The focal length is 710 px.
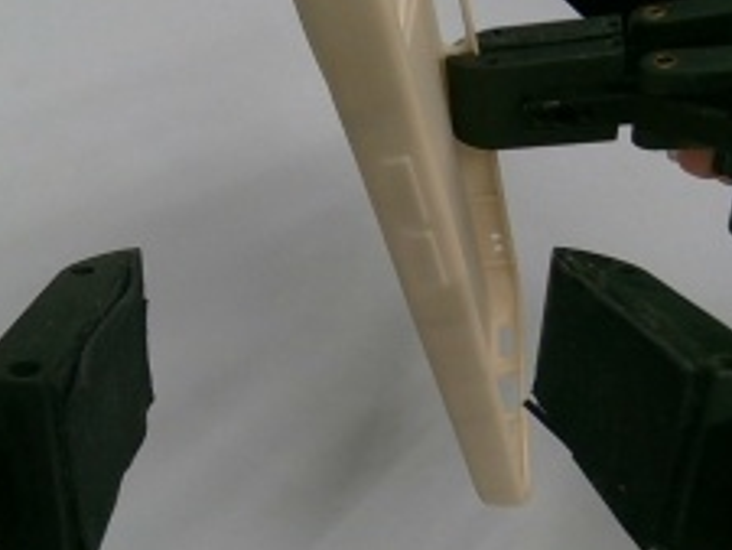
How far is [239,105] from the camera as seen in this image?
0.305 metres

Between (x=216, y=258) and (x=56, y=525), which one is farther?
(x=216, y=258)

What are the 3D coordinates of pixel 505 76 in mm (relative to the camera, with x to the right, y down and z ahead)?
(32, -46, 169)

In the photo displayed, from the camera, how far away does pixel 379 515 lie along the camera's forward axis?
0.758 feet

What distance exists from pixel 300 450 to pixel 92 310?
0.516 ft

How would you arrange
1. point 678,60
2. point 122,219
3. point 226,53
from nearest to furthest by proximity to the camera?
point 678,60 → point 122,219 → point 226,53

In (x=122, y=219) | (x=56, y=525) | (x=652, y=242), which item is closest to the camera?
(x=56, y=525)

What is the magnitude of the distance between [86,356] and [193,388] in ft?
0.505

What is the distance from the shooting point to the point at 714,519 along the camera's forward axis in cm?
8.0

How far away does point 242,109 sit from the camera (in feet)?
1.000

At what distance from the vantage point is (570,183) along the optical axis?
0.381 meters

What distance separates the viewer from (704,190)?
0.437 metres

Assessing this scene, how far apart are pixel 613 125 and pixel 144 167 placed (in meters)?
0.170

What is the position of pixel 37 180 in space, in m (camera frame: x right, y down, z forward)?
(-0.116, -0.033, 0.241)

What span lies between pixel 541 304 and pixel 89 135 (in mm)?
202

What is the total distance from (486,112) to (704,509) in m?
0.115

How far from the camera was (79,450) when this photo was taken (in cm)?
7.5

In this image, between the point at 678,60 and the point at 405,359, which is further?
the point at 405,359

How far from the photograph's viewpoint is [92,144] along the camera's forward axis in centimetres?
26.0

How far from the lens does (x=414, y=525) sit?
235 millimetres

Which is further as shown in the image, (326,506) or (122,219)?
(122,219)

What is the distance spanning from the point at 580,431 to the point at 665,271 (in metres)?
0.303

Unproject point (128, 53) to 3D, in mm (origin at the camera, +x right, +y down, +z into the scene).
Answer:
(-100, -93, 293)
